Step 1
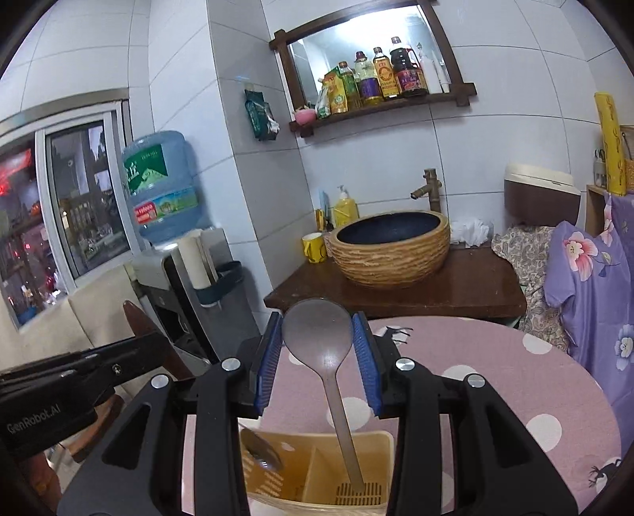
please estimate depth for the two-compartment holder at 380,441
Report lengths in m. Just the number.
0.156
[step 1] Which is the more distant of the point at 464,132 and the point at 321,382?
point at 464,132
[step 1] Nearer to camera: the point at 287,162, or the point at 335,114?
point at 335,114
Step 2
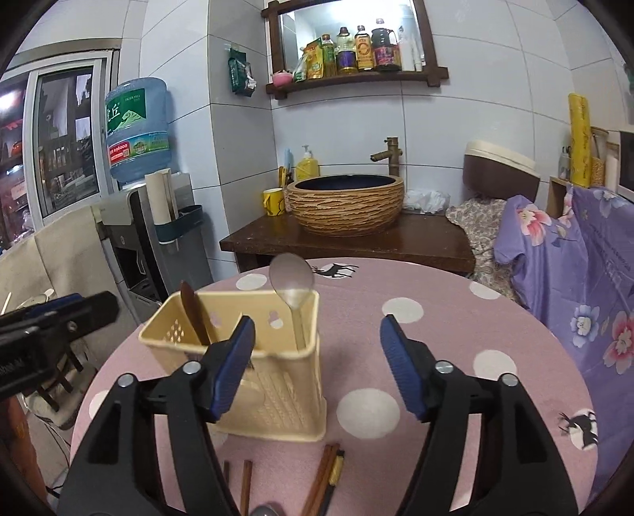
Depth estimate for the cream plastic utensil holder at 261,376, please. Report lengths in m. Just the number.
0.146
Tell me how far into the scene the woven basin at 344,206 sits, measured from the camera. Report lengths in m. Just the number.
0.621
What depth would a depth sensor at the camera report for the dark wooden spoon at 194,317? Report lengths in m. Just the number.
0.198
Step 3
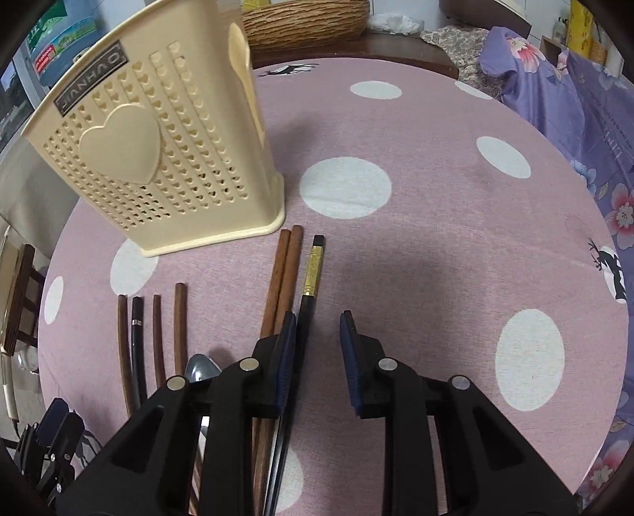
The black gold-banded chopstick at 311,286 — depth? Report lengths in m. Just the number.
0.139
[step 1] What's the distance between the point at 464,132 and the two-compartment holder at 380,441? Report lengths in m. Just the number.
0.941
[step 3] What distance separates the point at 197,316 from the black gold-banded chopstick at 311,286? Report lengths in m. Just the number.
0.077
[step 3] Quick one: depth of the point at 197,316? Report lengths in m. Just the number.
0.141
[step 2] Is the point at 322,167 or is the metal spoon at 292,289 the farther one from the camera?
point at 322,167
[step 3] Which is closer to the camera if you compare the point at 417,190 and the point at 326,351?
point at 326,351
